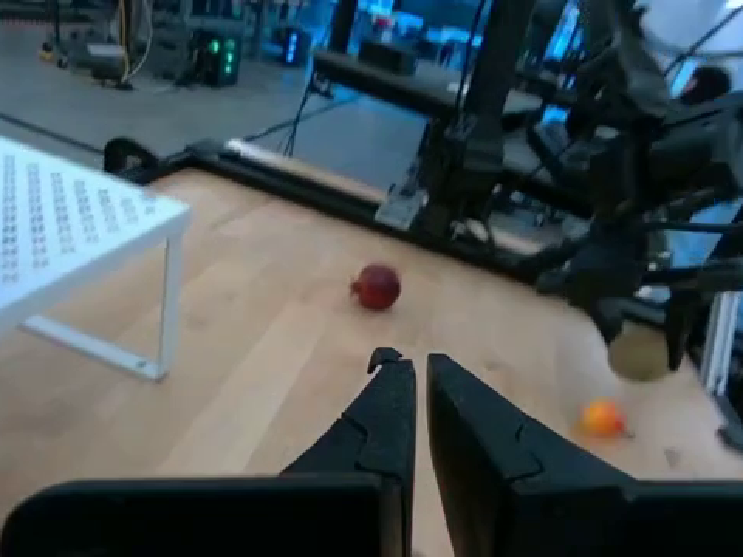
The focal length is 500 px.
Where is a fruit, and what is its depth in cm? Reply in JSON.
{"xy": [375, 287], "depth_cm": 51.3}
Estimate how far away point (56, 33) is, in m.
4.068
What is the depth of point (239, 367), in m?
0.399
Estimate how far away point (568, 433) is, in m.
0.439
